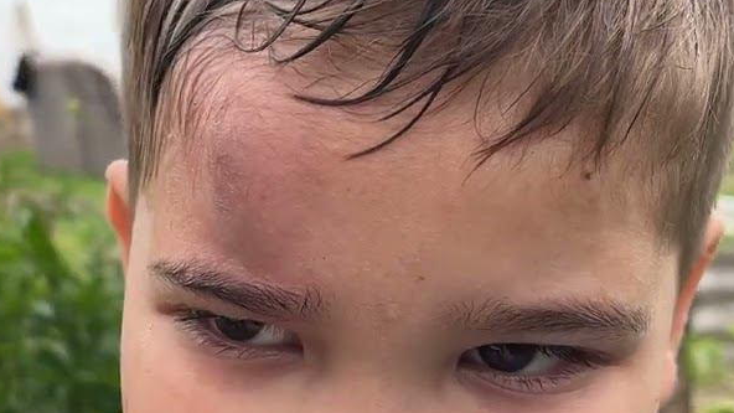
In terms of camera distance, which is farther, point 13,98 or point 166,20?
point 13,98

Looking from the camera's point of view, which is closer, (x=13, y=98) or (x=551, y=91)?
(x=551, y=91)

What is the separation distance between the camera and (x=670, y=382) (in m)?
1.08

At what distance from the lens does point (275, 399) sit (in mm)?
940

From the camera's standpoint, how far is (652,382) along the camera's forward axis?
102 cm

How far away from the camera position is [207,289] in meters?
0.96

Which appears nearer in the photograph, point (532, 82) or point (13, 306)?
point (532, 82)

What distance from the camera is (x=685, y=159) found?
1006mm

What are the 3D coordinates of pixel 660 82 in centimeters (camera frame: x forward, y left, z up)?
(96, -19, 8)

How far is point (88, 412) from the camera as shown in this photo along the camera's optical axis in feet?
7.55

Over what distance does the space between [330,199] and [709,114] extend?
31 centimetres

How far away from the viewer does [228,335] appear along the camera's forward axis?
98 centimetres

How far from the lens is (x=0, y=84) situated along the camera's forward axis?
1543 centimetres

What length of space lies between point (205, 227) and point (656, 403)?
0.36m

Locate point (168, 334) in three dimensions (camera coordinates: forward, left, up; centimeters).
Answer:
(101, 15, -9)

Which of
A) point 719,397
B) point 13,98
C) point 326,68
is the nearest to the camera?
point 326,68

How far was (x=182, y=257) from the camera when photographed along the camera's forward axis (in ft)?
3.21

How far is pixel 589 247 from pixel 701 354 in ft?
12.9

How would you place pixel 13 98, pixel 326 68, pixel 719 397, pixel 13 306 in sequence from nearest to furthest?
pixel 326 68 < pixel 13 306 < pixel 719 397 < pixel 13 98

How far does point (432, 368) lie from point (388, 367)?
1.2 inches

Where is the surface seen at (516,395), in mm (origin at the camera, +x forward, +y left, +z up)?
(942, -100, -127)

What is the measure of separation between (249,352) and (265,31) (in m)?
0.22

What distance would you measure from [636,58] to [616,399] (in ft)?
0.77
